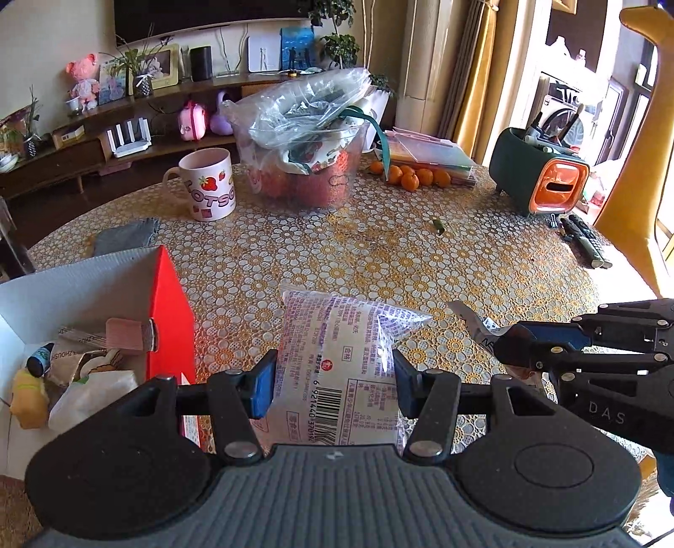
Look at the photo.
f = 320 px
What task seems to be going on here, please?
The gripper seems to be picking up or moving a packet, perhaps to or from the open box.
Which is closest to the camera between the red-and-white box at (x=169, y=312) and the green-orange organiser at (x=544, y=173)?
The red-and-white box
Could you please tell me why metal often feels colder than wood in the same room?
Metal conducts heat away from your skin faster than wood does.
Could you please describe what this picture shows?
A black gripper holds a printed plastic packet over a table with a patterned cloth, where a mug, a bag-lined clear container, small orange fruits and an open box can be seen in a living room.
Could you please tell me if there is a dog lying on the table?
No, there isn't.
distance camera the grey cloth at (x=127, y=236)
Around 42 cm
